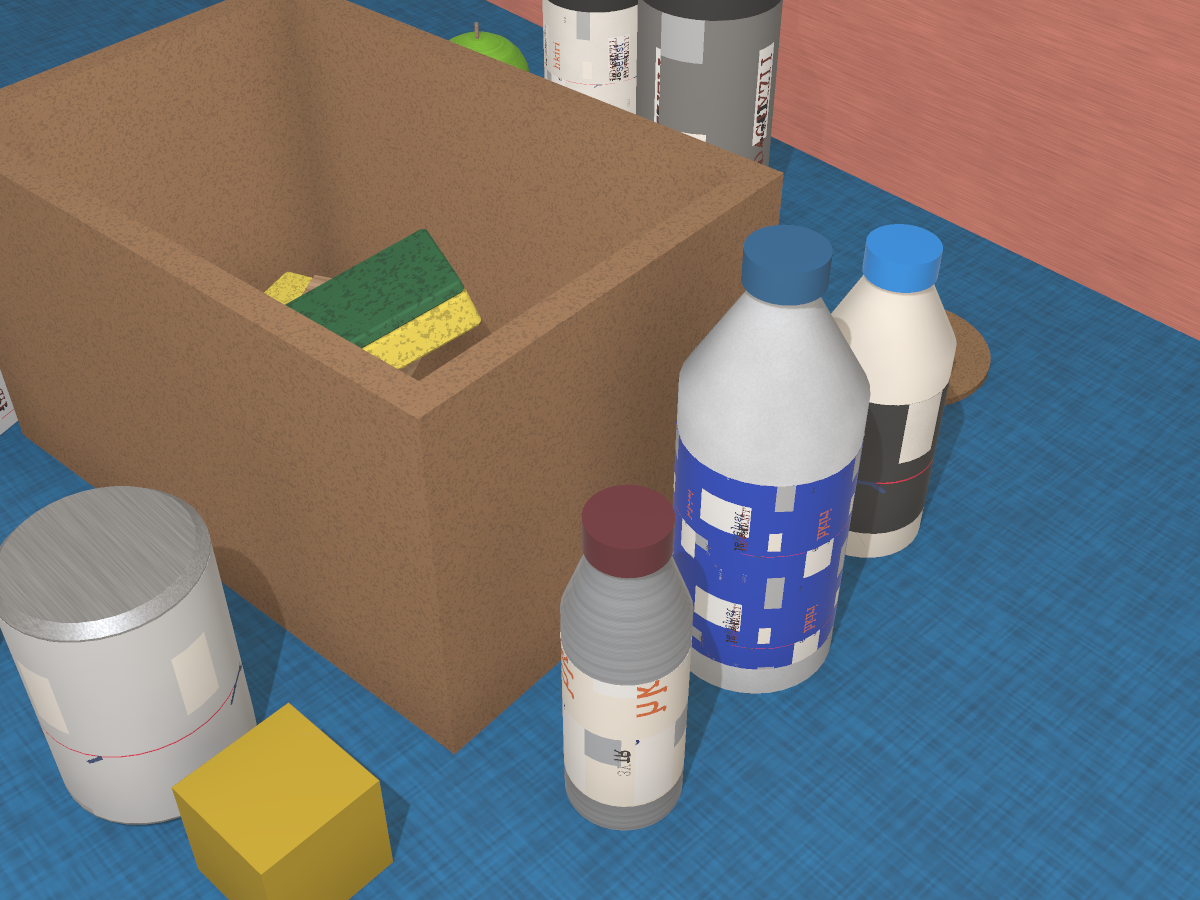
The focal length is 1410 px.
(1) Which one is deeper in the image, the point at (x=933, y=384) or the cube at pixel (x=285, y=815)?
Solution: point at (x=933, y=384)
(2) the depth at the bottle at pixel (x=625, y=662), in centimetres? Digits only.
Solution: 46.3
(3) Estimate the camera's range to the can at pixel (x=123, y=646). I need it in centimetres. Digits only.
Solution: 46.3
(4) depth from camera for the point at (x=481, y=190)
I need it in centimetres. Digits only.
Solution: 66.5
